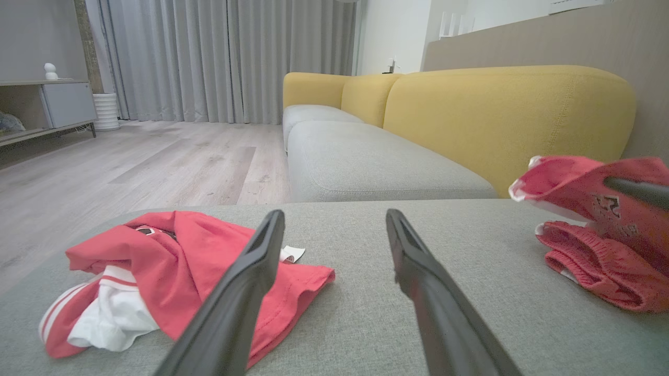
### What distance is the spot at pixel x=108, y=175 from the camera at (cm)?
148

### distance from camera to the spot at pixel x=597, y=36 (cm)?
77

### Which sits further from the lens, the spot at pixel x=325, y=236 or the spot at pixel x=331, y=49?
spot at pixel x=331, y=49

